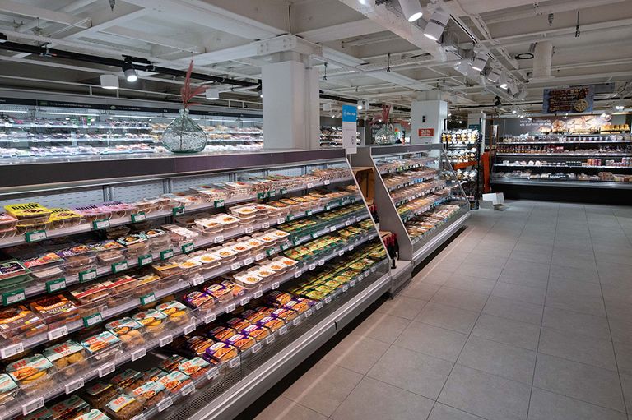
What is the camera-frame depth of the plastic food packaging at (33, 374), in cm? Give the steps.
Edge pixels: (6, 370), (54, 370)
Actual size across the view ≈ 24.7 cm
Size in pixels = 54 − 6 = 48 px
Focal length ≈ 380 px
Distance = focal length × actual size ÷ size in pixels = 380 × 24.7 ÷ 48 = 195.5 cm
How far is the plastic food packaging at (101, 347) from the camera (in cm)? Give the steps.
Edge pixels: (88, 352), (120, 340)
Actual size across the view ≈ 19.8 cm
Size in pixels = √((120 − 88)² + (352 − 340)²) = 34 px
Distance = focal length × actual size ÷ size in pixels = 380 × 19.8 ÷ 34 = 221.3 cm
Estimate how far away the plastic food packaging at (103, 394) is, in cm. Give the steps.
Edge pixels: (89, 404), (113, 384)
Actual size across the view ≈ 18.4 cm
Size in pixels = √((113 − 89)² + (404 − 384)²) = 31 px
Distance = focal length × actual size ÷ size in pixels = 380 × 18.4 ÷ 31 = 225.5 cm
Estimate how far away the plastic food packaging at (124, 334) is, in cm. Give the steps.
Edge pixels: (116, 319), (140, 344)
Actual size across the view ≈ 21.3 cm
Size in pixels = √((140 − 116)² + (344 − 319)²) = 35 px
Distance = focal length × actual size ÷ size in pixels = 380 × 21.3 ÷ 35 = 231.3 cm
